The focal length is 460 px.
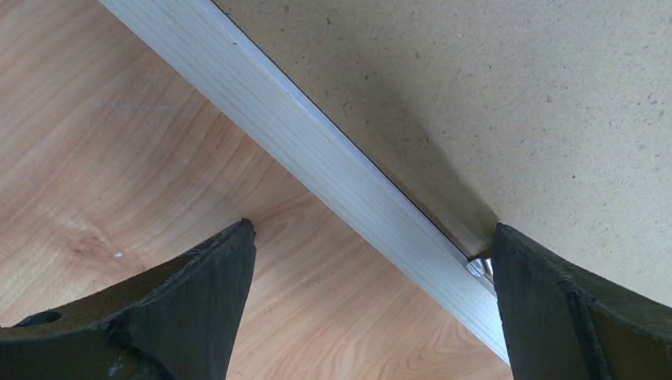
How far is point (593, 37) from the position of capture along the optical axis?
0.126 meters

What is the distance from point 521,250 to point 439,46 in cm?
6.0

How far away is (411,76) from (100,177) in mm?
98

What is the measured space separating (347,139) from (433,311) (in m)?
0.081

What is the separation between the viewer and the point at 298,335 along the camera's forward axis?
0.597 ft

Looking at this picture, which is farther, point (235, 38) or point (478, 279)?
point (478, 279)

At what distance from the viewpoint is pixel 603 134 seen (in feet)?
0.467

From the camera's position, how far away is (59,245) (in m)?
0.156

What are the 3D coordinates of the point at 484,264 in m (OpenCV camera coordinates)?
(0.054, 0.027, 0.164)

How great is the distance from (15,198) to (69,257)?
0.025 metres

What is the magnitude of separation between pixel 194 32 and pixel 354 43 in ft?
0.137

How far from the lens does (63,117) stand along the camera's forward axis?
135 mm

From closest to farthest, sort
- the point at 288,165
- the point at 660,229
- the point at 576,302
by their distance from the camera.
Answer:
1. the point at 576,302
2. the point at 288,165
3. the point at 660,229

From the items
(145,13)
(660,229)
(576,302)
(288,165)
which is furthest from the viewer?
(660,229)

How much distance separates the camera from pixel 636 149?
145mm

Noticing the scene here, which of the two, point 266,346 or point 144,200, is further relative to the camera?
point 266,346

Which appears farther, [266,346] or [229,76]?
[266,346]

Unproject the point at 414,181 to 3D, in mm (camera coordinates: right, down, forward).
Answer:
(26, -3, 149)

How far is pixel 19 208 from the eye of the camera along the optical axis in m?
0.149

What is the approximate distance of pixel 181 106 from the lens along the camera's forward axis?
0.134 m

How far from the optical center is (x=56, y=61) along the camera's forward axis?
12.7 centimetres

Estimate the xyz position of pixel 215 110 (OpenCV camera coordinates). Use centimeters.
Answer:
(-3.4, -2.3, 13.5)
